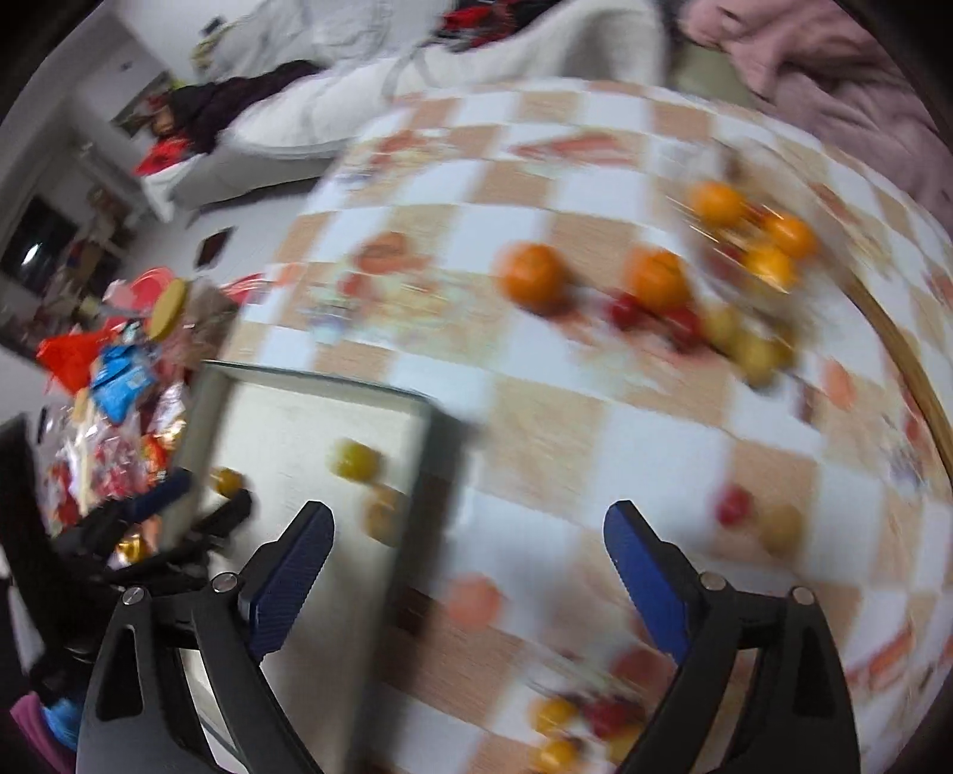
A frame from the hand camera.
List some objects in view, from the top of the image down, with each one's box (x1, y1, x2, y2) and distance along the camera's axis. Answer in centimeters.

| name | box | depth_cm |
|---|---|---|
| red cherry tomato | [608, 292, 645, 331] | 17.4 |
| red cherry tomato | [665, 307, 703, 352] | 15.7 |
| yellow cherry tomato | [331, 439, 381, 483] | 18.6 |
| red cherry tomato | [716, 485, 753, 528] | 12.9 |

